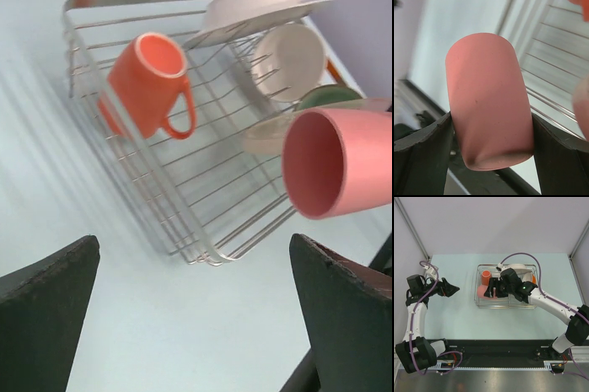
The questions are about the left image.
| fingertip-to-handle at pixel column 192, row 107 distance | 25.6 centimeters |
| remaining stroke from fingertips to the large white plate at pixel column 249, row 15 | 33.7 centimeters |
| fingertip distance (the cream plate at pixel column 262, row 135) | 29.3 centimeters |
